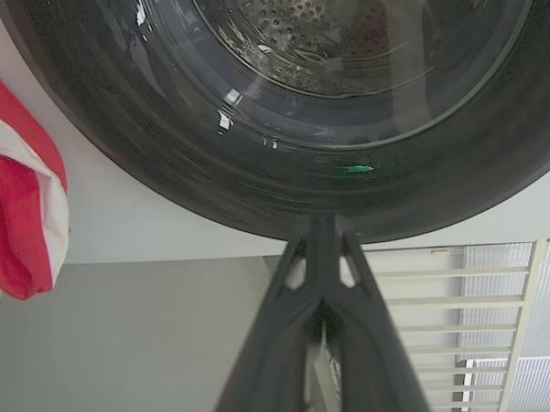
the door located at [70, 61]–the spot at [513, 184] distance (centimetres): 38.7
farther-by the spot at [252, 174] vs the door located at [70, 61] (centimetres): 5.8
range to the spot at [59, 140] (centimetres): 47.1
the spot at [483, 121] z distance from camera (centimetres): 36.0
